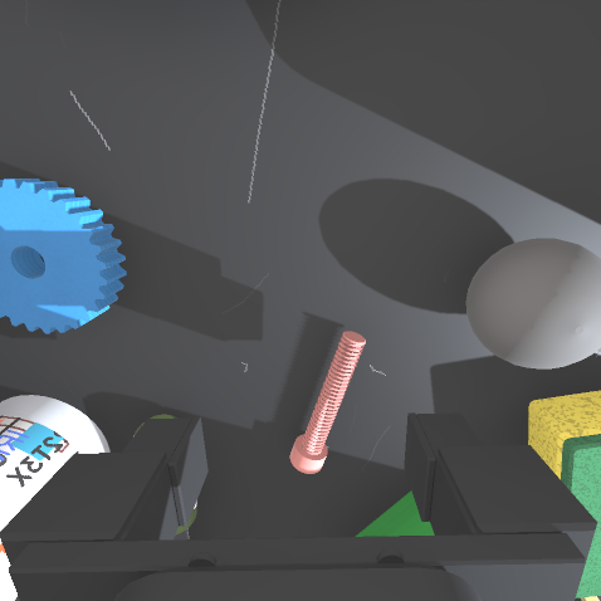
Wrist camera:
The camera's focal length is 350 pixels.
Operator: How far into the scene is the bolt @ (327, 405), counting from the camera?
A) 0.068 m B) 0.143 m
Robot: B) 0.143 m
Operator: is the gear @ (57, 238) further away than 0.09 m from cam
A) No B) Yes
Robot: B) Yes
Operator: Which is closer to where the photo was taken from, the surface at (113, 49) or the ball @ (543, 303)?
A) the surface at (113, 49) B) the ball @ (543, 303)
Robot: B) the ball @ (543, 303)
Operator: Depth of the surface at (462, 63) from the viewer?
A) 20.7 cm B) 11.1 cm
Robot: B) 11.1 cm
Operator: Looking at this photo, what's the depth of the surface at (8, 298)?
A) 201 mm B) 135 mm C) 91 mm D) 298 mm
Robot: B) 135 mm
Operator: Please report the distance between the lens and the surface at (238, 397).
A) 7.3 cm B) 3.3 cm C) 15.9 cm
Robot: C) 15.9 cm
